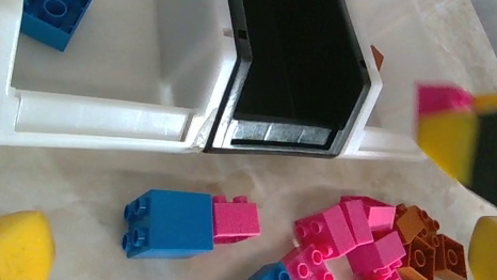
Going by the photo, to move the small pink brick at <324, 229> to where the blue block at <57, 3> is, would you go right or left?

left

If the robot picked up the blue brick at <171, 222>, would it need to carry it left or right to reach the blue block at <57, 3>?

left

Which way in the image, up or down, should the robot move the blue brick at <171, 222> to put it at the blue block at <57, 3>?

up

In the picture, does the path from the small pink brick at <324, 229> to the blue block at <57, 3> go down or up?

up

